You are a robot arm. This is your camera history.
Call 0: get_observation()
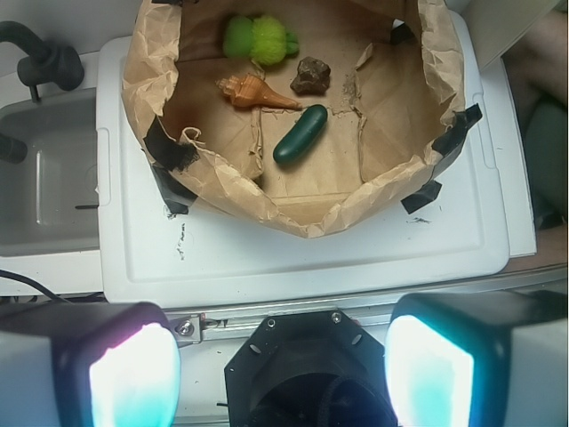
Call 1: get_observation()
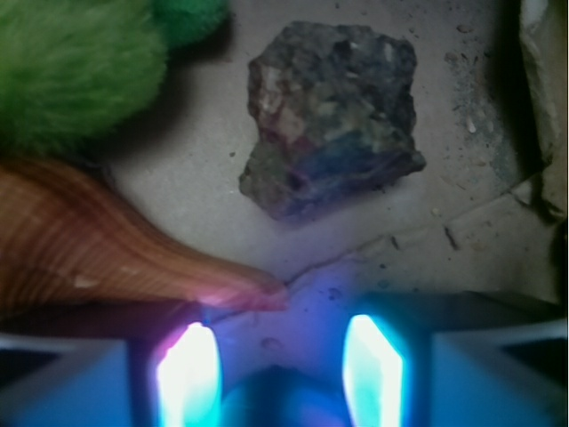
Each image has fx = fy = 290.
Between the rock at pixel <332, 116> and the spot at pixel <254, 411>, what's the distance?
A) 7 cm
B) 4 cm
A
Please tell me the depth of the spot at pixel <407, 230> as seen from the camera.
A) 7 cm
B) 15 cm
A
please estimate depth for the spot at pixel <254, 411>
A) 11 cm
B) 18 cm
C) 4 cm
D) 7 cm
D
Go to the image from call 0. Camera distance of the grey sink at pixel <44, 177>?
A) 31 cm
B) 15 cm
A
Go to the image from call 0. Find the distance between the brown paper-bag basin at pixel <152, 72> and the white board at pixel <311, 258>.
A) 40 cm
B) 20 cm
B
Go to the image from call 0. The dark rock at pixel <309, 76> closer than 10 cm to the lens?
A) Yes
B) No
B
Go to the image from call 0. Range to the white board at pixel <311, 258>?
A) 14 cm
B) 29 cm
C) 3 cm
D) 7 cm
B
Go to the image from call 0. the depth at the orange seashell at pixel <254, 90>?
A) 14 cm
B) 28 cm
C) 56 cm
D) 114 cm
B
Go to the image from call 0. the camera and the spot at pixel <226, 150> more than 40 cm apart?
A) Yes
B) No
B
